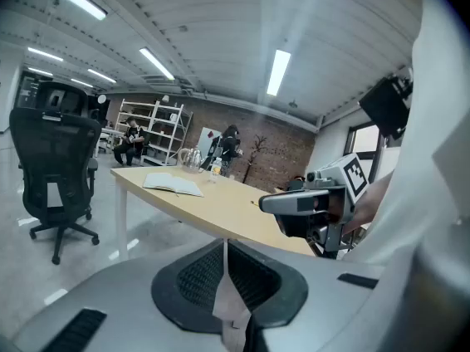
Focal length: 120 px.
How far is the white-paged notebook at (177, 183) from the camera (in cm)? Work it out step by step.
True size ≈ 28.1 cm
Opposite edges: (145, 178), (197, 187)
Size in pixels = √((197 − 145)² + (187 − 178)²) = 53 px
Depth = focal length × true size / size in pixels = 120 × 28.1 / 53 = 63.6 cm
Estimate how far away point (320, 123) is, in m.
2.713
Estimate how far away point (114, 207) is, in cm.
122.8
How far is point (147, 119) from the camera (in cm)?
358.8
